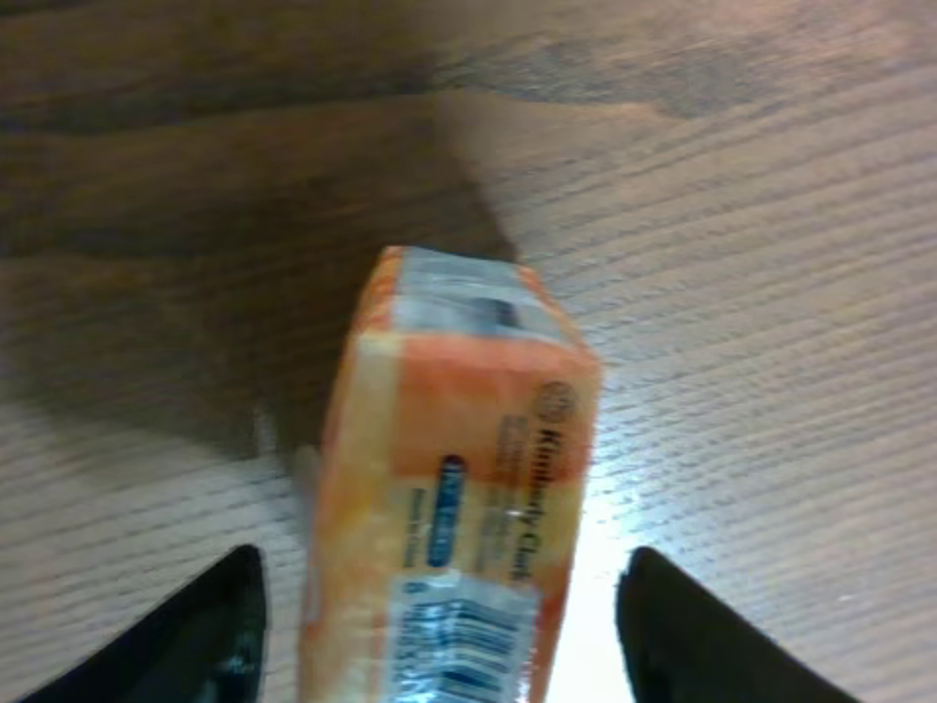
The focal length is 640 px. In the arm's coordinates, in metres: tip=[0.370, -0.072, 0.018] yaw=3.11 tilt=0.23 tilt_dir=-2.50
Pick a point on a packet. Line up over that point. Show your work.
Packet: pixel (461, 414)
Going straight down, the gripper lands at: (406, 486)
Error right in the image ~ -0.002 m
Error up in the image ~ 0.037 m
Image right, in the arm's axes = (cos(yaw), sin(yaw)) = (cos(3.11), sin(3.11)) = (-1.000, 0.032)
Image up, in the arm's axes = (-sin(yaw), cos(yaw)) = (-0.032, -1.000)
Move = error right * image right + error up * image up = -0.002 * (-1.000, 0.032) + 0.037 * (-0.032, -1.000) = (0.001, -0.037) m
Target = tip + move = (0.370, -0.072) + (0.001, -0.037) = (0.371, -0.109) m
Distance to move = sqrt(0.001**2 + (-0.037)**2) = 0.037 m
Already lined up (within 0.02 m)? 0.037 >= 0.02, so no
